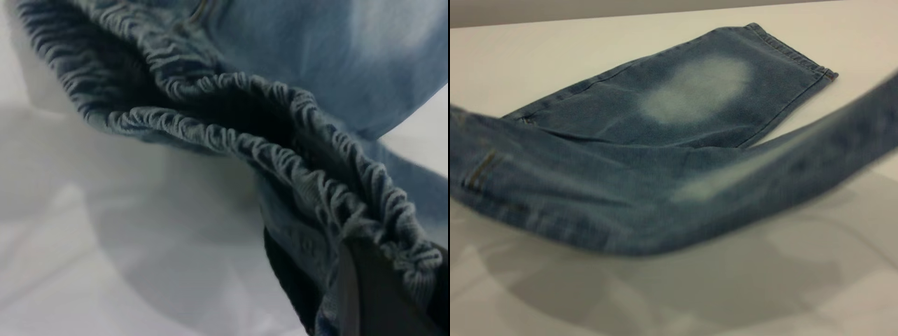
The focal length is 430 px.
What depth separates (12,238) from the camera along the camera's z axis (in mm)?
248
